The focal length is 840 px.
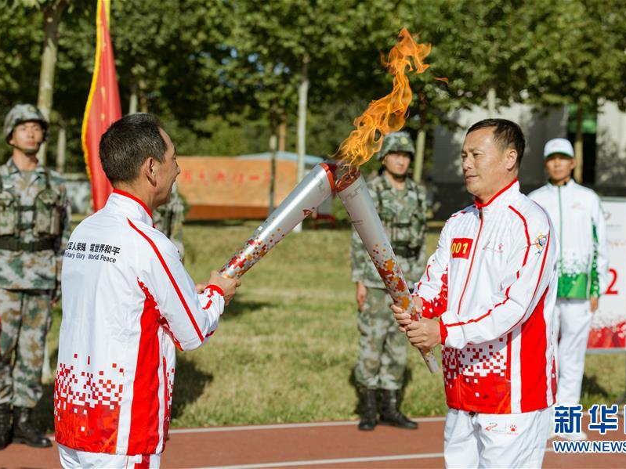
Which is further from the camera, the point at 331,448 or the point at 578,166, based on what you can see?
the point at 578,166

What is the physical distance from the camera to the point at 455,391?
13.1 feet

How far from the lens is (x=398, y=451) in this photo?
6.78 meters

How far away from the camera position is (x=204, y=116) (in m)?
32.5

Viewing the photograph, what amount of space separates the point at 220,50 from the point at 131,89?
145 inches

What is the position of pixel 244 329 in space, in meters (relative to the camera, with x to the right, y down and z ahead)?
(-1.01, 1.40, 12.39)

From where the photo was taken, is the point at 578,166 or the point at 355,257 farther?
the point at 578,166

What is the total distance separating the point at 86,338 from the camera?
3.25 metres

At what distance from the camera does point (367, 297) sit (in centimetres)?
758

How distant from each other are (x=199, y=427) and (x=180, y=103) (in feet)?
83.8

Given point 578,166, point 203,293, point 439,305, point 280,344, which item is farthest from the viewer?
point 578,166

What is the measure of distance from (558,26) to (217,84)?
12583 mm

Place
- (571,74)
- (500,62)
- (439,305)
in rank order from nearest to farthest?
(439,305)
(500,62)
(571,74)

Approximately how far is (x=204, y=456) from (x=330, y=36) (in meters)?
20.2

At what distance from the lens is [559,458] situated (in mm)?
6612

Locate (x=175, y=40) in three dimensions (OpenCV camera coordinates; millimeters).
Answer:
(-4643, -6581, 28423)

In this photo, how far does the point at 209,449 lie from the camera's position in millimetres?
6730

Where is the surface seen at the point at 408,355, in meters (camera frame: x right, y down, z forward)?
(1.20, 1.52, 10.47)

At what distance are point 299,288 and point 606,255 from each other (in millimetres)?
11244

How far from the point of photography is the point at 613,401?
8.46 meters

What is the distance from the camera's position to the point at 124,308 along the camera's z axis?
318cm

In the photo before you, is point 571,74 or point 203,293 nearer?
point 203,293

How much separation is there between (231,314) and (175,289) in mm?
10992
